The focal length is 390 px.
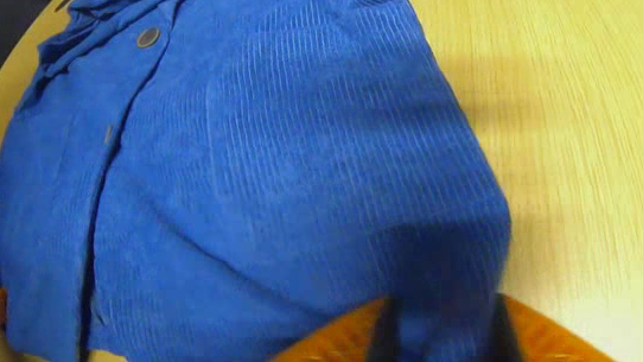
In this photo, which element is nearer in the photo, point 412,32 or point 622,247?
point 622,247

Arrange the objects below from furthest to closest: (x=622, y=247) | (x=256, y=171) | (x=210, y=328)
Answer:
(x=256, y=171)
(x=210, y=328)
(x=622, y=247)

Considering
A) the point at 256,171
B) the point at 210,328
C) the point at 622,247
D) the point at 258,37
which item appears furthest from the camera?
the point at 258,37

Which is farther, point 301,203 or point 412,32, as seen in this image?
point 412,32

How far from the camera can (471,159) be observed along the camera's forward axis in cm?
14.8

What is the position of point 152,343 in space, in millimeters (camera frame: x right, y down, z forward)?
(-89, 85, 155)

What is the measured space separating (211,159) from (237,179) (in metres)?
0.022

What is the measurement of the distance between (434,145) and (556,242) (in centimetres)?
7.0

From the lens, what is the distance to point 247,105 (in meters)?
0.195

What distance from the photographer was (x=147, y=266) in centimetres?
17.3

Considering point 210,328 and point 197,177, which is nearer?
point 210,328

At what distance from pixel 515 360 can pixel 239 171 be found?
144 mm

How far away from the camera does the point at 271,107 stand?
0.622 feet

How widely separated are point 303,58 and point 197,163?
0.084m

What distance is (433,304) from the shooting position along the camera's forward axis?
0.434 ft

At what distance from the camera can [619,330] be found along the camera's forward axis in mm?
104

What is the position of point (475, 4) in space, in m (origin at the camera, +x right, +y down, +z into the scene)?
(0.090, -0.129, 0.202)

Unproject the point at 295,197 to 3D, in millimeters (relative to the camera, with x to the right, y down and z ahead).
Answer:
(-11, 8, 164)

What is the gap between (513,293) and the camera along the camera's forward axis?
0.419 ft

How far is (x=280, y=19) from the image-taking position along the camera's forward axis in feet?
0.741

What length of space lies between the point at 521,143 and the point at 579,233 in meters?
0.054

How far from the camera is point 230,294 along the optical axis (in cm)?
15.7
